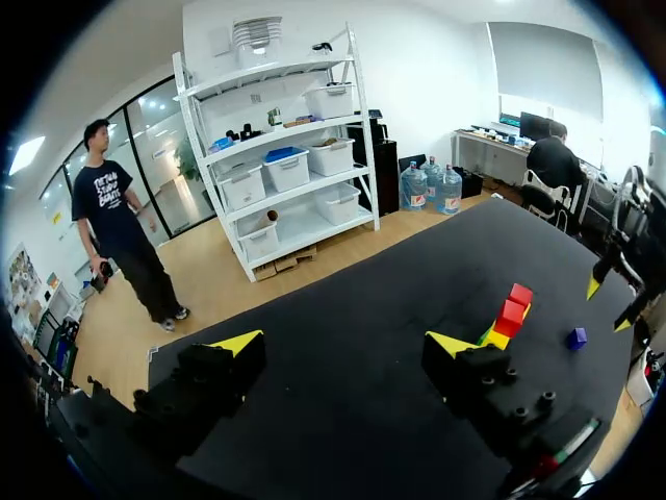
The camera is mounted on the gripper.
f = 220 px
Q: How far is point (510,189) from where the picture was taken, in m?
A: 2.281 meters or so.
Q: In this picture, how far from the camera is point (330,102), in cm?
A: Approximately 115.6 centimeters.
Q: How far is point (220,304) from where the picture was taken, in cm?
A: 146.5 centimeters from the camera.
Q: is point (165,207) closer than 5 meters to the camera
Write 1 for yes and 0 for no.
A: 1
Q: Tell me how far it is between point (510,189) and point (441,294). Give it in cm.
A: ~302.4 centimeters
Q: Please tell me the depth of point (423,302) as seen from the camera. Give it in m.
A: Roughly 0.373 meters from the viewpoint.
